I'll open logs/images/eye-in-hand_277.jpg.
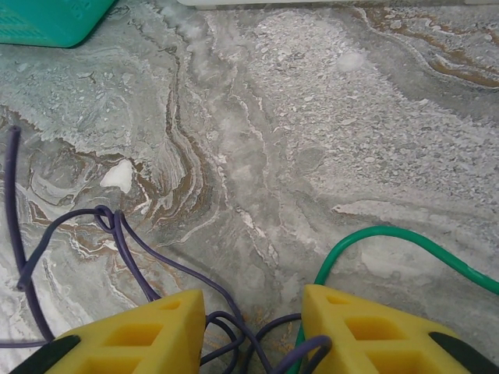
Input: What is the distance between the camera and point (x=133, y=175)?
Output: I'd say 15.3 cm.
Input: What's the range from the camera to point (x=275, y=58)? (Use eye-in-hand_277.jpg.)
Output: It's roughly 15.8 cm from the lens.
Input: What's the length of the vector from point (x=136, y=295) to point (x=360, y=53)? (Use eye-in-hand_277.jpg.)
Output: Roughly 14.6 cm in a straight line.
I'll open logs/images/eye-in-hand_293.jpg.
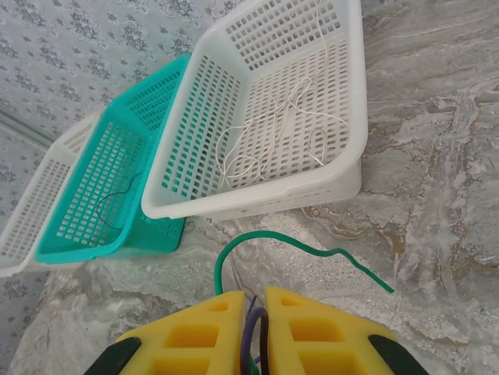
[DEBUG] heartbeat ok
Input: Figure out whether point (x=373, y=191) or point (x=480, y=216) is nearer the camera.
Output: Point (x=480, y=216) is closer to the camera.
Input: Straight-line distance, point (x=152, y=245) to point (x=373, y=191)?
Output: I get 28.3 cm.
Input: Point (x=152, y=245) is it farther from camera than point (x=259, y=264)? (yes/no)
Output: Yes.
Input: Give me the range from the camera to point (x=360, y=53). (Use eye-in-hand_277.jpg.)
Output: Maybe 14.2 cm.
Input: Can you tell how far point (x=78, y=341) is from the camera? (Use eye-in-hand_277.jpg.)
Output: It's roughly 6.3 cm from the lens.
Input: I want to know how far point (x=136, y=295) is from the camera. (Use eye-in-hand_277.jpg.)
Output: It's roughly 12.3 cm from the lens.
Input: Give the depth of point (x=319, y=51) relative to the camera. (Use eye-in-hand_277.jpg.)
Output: Depth: 15.0 cm.
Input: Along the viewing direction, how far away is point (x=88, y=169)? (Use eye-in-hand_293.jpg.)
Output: The camera is 57.3 cm from point (x=88, y=169).
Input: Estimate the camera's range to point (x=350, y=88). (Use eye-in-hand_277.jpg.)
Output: It's about 13.4 cm away.
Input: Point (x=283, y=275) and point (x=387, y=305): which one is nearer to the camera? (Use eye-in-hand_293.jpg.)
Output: point (x=387, y=305)
